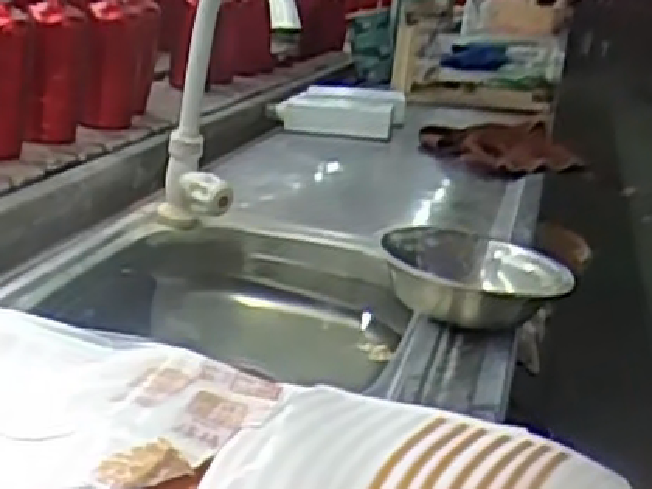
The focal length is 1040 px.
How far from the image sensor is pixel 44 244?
3.409 feet

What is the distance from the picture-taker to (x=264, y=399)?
652 mm

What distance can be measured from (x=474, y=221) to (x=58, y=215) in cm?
65.9

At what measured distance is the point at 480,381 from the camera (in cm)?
76.8

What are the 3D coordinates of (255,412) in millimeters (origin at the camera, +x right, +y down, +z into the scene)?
(-43, 102, 636)

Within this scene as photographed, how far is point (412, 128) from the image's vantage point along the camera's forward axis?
6.027ft

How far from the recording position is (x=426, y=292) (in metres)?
0.866

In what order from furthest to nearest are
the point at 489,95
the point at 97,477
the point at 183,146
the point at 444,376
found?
the point at 489,95 → the point at 183,146 → the point at 444,376 → the point at 97,477

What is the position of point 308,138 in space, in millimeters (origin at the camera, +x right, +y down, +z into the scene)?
(-31, -179, 1777)

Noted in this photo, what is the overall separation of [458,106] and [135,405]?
162.5 cm

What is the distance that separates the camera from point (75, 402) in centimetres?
63.4

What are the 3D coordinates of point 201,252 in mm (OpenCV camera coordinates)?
(-136, 8, 1133)

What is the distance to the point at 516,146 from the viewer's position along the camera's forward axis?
1.616 metres

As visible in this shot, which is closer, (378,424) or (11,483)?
(11,483)

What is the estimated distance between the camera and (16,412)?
2.029ft

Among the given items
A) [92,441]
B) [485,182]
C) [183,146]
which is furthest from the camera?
[485,182]

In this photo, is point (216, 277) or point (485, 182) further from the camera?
point (485, 182)

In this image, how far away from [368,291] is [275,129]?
70.0cm

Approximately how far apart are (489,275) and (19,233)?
1.453ft

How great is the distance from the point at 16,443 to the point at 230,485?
0.422 feet

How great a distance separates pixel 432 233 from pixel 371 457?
36.8 centimetres

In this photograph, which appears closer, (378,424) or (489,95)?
(378,424)

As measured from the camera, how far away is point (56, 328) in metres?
0.728
